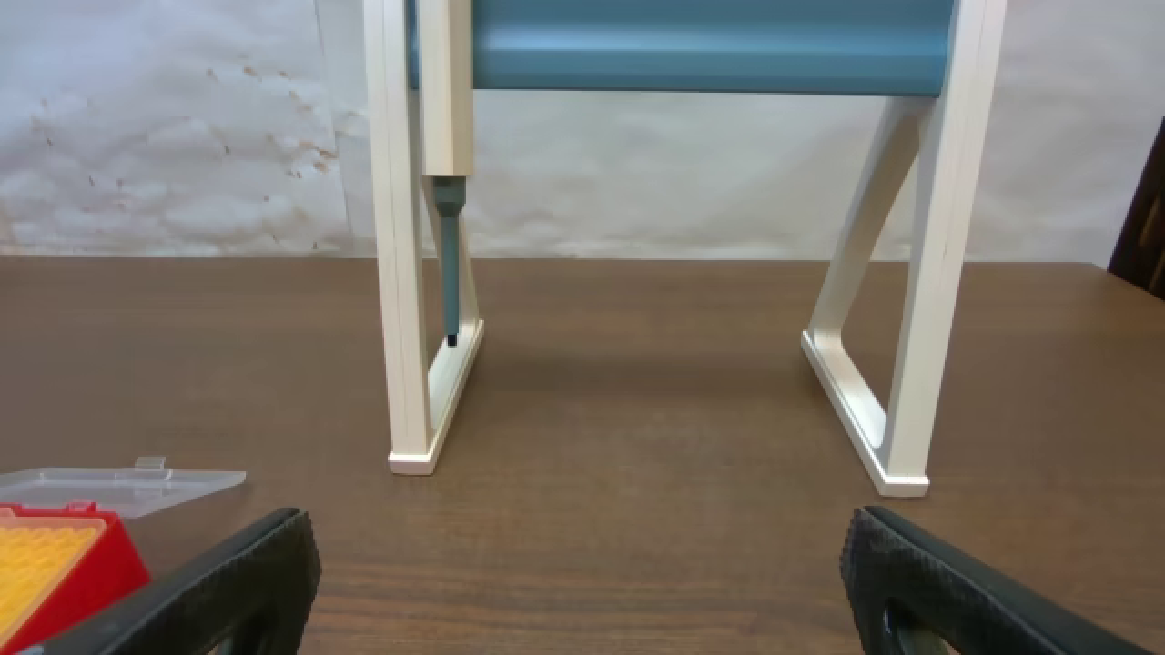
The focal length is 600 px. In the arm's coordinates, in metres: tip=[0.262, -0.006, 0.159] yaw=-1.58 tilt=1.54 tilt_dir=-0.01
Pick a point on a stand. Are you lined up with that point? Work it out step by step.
Stand: at (692, 44)
Going straight down, the gripper lands: below the picture
Offset right in the picture ≈ 0.047 m
Offset up in the picture ≈ 0.239 m
Picture right, in the arm's axes = (cos(yaw), sin(yaw)) = (cos(-1.58), sin(-1.58)) = (-0.009, -1.000)
Picture up, in the arm's axes = (-sin(yaw), cos(yaw)) = (1.000, -0.009)
Move = offset right × picture right + offset up × picture up = 0.047 × (-0.009, -1.000) + 0.239 × (1.000, -0.009) = (0.239, -0.049) m
Target = tip + move = (0.262, -0.006) + (0.239, -0.049) = (0.501, -0.055) m
Length of the move = √(0.239² + (-0.049)²) = 0.244 m
Lined up (within 0.02 m)? 0.244 ≥ 0.02, so no
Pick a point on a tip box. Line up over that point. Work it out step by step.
Tip box: at (44, 557)
Going straight down, the gripper lands: below the picture
Offset right in the picture ≈ -0.206 m
Offset up in the picture ≈ 0.078 m
Picture right, in the arm's axes = (cos(yaw), sin(yaw)) = (cos(-1.58), sin(-1.58)) = (-0.009, -1.000)
Picture up, in the arm's axes = (-sin(yaw), cos(yaw)) = (1.000, -0.009)
Move = offset right × picture right + offset up × picture up = -0.206 × (-0.009, -1.000) + 0.078 × (1.000, -0.009) = (0.080, 0.205) m
Target = tip + move = (0.262, -0.006) + (0.080, 0.205) = (0.342, 0.199) m
Length of the move = √(0.080² + 0.205²) = 0.220 m
Lined up already (within 0.02 m)? 0.220 ≥ 0.02, so no
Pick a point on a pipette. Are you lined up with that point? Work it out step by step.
Pipette: at (446, 237)
Going straight down, the gripper lands: below the picture
Offset right in the picture ≈ -0.073 m
Offset up in the picture ≈ 0.220 m
Picture right, in the arm's axes = (cos(yaw), sin(yaw)) = (cos(-1.58), sin(-1.58)) = (-0.009, -1.000)
Picture up, in the arm's axes = (-sin(yaw), cos(yaw)) = (1.000, -0.009)
Move = offset right × picture right + offset up × picture up = -0.073 × (-0.009, -1.000) + 0.220 × (1.000, -0.009) = (0.221, 0.071) m
Target = tip + move = (0.262, -0.006) + (0.221, 0.071) = (0.483, 0.065) m
Length of the move = √(0.221² + 0.071²) = 0.232 m
Lined up (within 0.02 m)? 0.232 ≥ 0.02, so no
